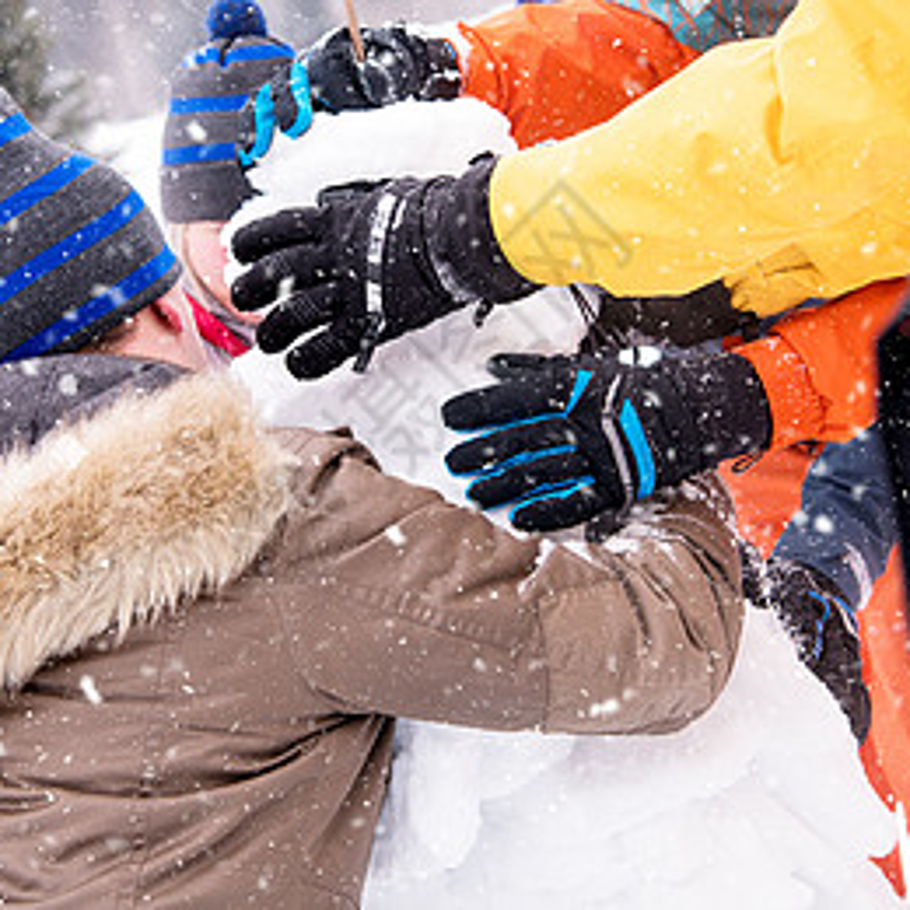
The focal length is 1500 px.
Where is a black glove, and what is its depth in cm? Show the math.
Location: (600, 432)
Edge pixels: (449, 460), (768, 400)
Apparent size = √((768 - 449)² + (460 - 400)²) = 325 px
Physical size ≈ 23.3 cm
Distance from the camera = focal length × physical size / apparent size = 1500 × 23.3 / 325 = 107.5 cm
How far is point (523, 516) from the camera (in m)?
1.06
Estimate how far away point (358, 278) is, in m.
1.06
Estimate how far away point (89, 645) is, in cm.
96.9
